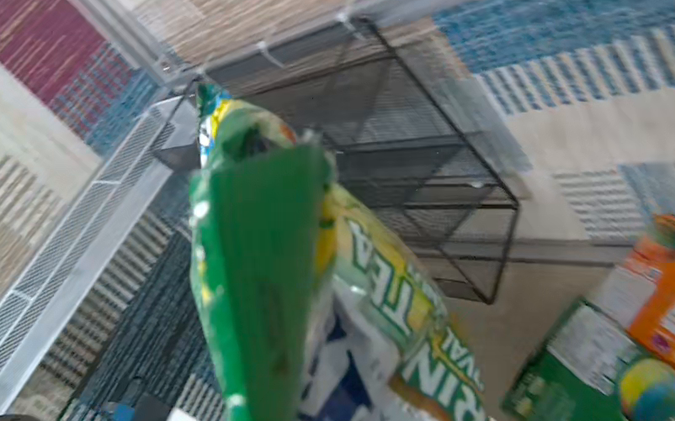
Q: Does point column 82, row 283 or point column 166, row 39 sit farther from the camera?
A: Point column 166, row 39
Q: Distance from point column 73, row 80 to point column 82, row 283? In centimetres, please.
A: Roughly 27.0 cm
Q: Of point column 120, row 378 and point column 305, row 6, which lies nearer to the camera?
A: Point column 305, row 6
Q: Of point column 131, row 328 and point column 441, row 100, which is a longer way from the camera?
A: Point column 131, row 328
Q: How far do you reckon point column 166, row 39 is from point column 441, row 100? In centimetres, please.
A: Roughly 39.9 cm
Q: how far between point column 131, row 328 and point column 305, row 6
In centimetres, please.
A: Roughly 48.6 cm
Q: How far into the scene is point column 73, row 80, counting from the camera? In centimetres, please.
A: Roughly 73.4 cm
